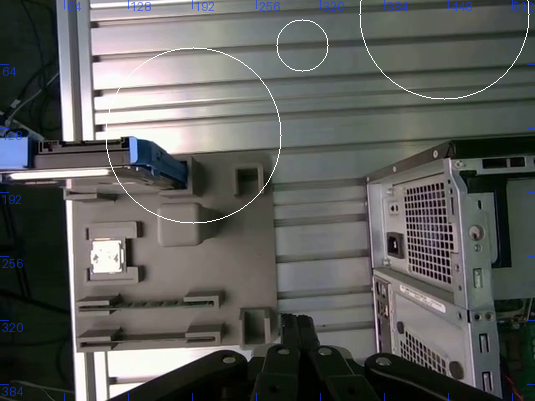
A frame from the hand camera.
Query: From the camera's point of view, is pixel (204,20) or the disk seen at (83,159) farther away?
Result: That's pixel (204,20).
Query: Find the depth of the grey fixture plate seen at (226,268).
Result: It's about 35.9 cm away.
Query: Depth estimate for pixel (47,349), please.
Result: Its depth is about 117.3 cm.
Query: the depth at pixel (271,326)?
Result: 35.6 cm.
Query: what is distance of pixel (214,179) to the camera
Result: Roughly 36.2 cm.
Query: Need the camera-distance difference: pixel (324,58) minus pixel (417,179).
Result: Pixel (324,58) is farther by 9.8 cm.
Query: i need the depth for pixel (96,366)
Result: I'd estimate 35.8 cm.
